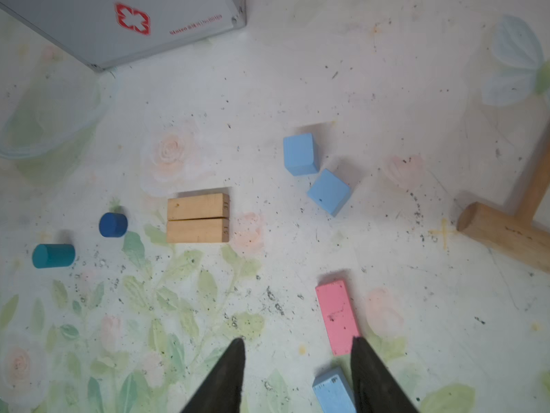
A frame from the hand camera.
4 cm forward along the gripper axis — would that still leave it short of the wooden mallet at 520,236? Return a boolean. -> true
Is the wooden mallet at 520,236 on the left or right of the gripper as seen in the photo? -> right
